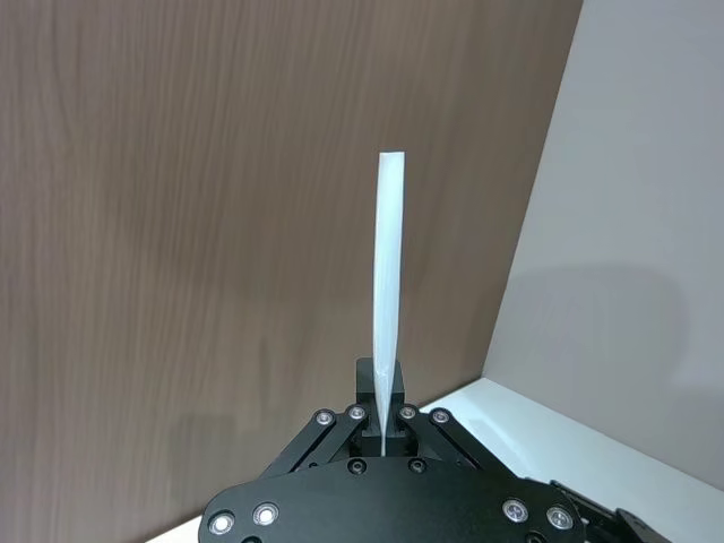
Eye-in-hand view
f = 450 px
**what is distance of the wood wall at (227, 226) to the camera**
32.0 cm

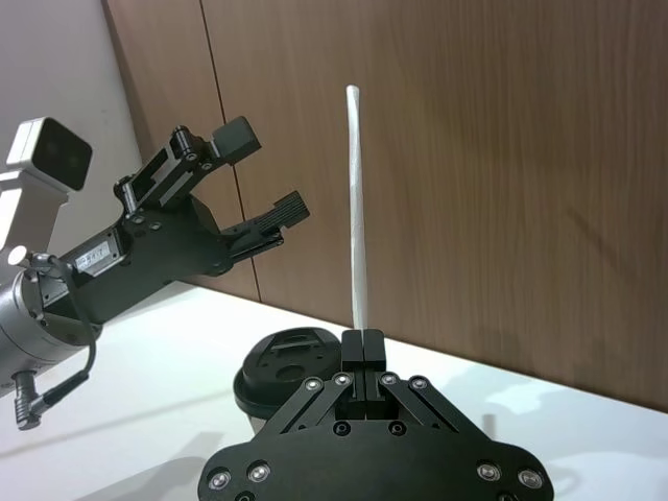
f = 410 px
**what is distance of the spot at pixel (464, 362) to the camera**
41.8 cm

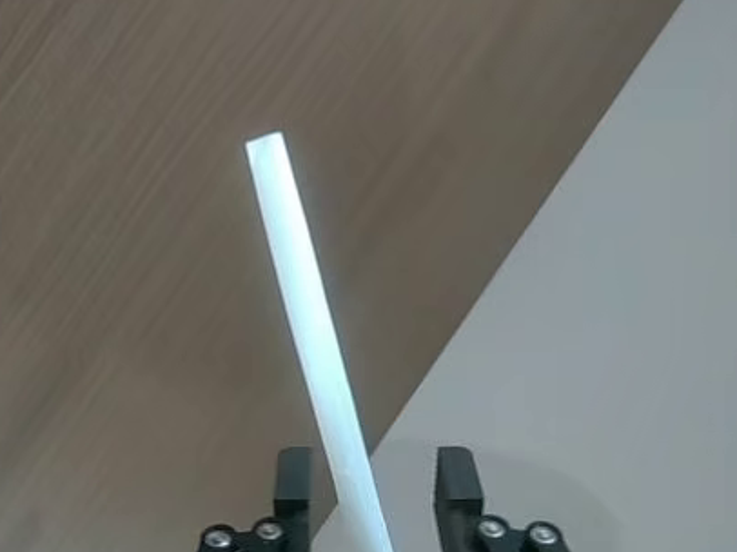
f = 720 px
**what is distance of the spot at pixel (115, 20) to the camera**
25.6 cm

